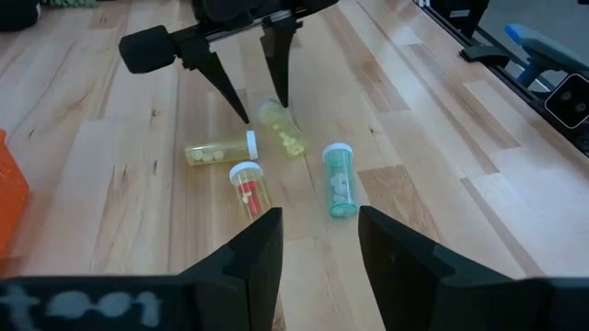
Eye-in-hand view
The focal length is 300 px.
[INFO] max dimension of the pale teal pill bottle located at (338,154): 0.06m
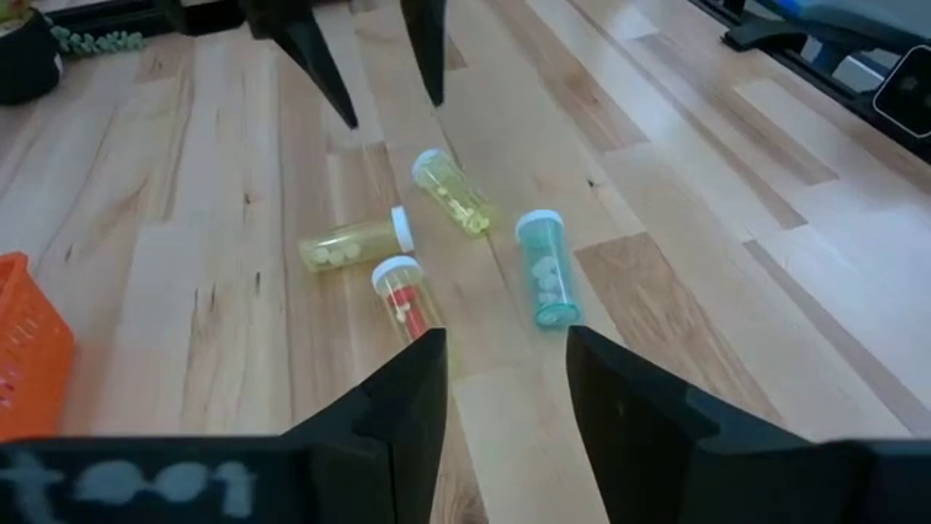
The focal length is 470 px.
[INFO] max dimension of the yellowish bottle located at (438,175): 0.06m
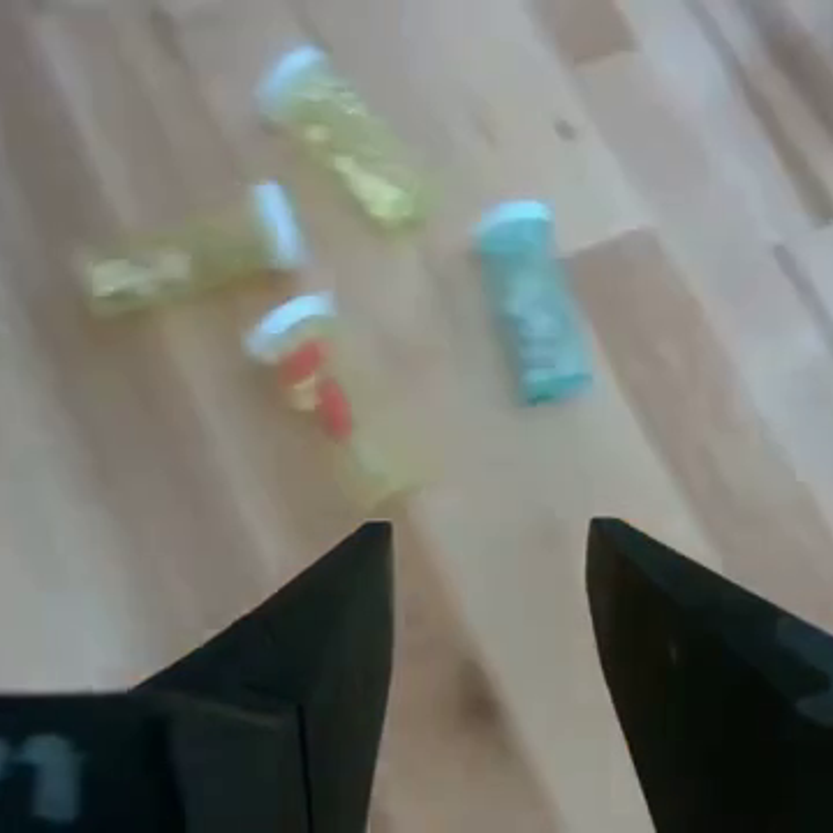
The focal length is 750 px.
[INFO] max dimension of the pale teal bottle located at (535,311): 0.07m
